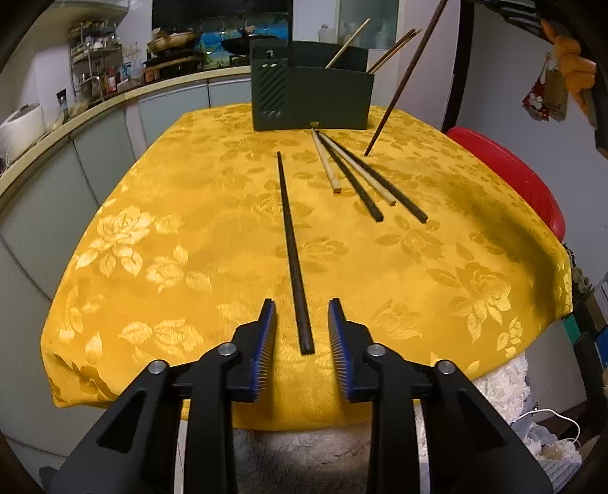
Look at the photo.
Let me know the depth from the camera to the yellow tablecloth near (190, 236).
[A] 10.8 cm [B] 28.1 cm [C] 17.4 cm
[C]

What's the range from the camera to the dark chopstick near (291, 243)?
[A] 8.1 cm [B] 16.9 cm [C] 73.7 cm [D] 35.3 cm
[B]

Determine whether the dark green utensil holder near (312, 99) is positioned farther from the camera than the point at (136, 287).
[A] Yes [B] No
[A]

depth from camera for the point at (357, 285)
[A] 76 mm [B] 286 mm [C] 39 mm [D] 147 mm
[D]

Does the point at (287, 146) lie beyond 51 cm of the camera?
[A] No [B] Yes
[A]

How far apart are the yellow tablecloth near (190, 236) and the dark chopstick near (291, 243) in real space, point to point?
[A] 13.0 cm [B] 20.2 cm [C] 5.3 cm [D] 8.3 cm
[D]

